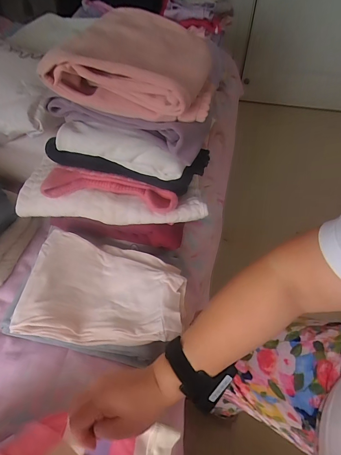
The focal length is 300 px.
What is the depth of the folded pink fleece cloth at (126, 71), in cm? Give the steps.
Opposite edges: (42, 57), (212, 94)
True size ≈ 23.2 cm
Size in pixels = √((212 − 42)² + (94 − 57)²) = 174 px
Distance = focal length × true size ÷ size in pixels = 300 × 23.2 ÷ 174 = 40.0 cm
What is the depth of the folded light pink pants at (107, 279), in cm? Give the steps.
Opposite edges: (25, 284), (183, 307)
True size ≈ 24.7 cm
Size in pixels = √((183 − 25)² + (307 − 284)²) = 160 px
Distance = focal length × true size ÷ size in pixels = 300 × 24.7 ÷ 160 = 46.3 cm
